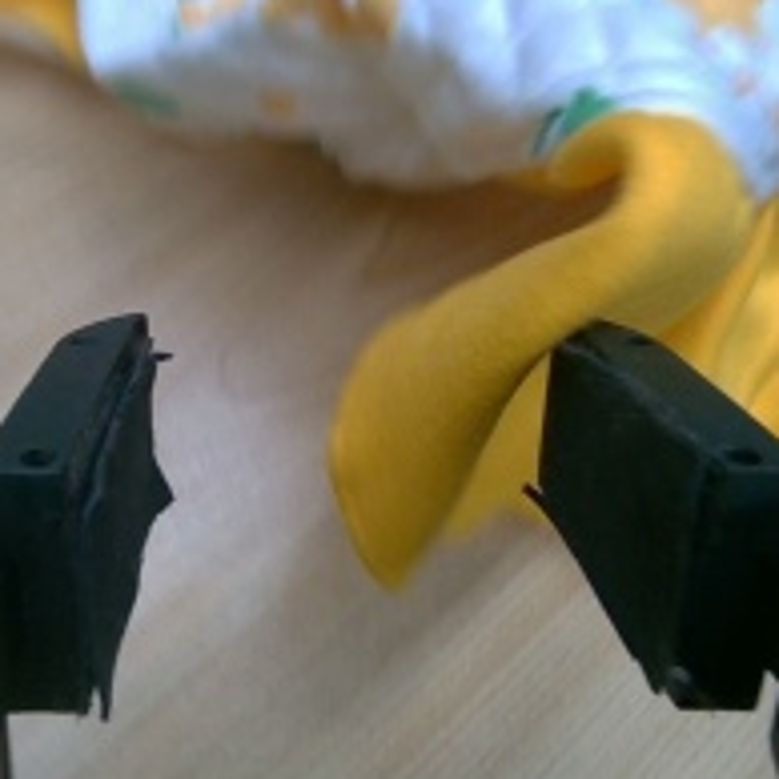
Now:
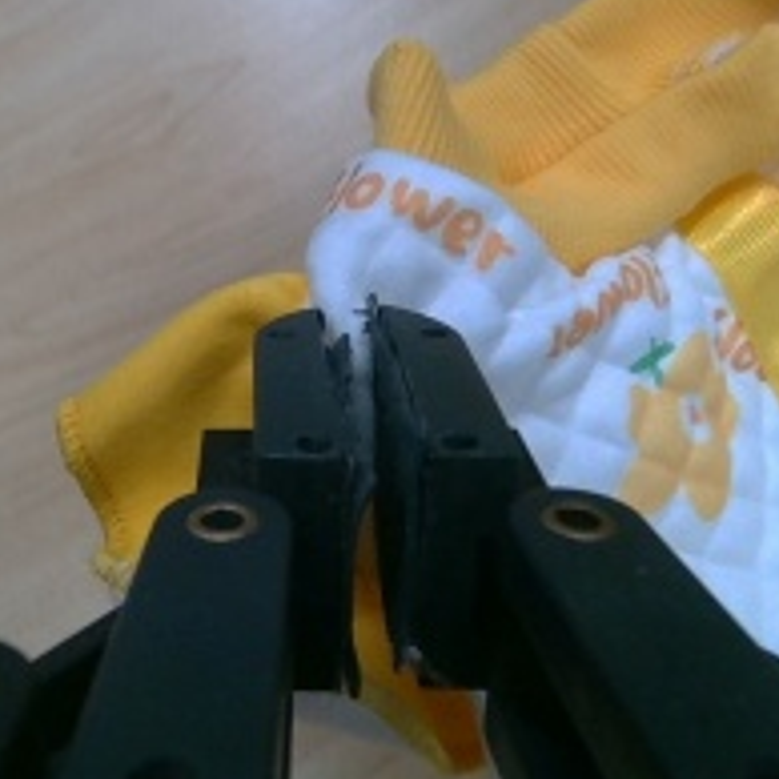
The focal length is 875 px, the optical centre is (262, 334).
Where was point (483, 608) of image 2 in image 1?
on the gripper
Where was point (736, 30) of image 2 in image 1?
out of view
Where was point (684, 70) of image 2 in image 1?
out of view
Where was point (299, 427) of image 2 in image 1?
on the gripper
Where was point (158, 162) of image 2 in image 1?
out of view
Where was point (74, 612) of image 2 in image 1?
out of view
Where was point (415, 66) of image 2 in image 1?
out of view
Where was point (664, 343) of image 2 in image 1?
out of view
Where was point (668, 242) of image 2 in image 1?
out of view
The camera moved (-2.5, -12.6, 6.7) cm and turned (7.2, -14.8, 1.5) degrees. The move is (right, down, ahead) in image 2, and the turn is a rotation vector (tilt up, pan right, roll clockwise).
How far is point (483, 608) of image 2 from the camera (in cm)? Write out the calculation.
In image 1: it moves with the camera, so can't triangulate
Estimated depth ≈ 7.5 cm
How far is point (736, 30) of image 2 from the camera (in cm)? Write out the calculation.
In image 1: out of view, so can't triangulate
Estimated depth ≈ 14.8 cm
